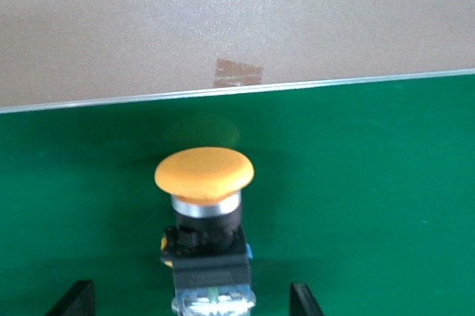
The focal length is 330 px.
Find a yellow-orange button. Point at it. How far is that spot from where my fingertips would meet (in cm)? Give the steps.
Where the fingertips would meet: pixel (194, 291), depth ≈ 16.4 cm
Yellow-orange button: pixel (200, 175), depth ≈ 13.2 cm
Ahead = object depth − fingertip depth = 13.2 − 16.4 = -3.2 cm
Right of the fingertips ≈ 0.4 cm
Down from the fingertips ≈ -5.8 cm
Straight-line distance = √(ahead² + right² + down²) = √((-3.2)² + 0.4² + (-5.8)²) = 6.6 cm
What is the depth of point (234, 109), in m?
0.146
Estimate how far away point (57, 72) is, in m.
0.202
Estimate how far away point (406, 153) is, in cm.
15.7
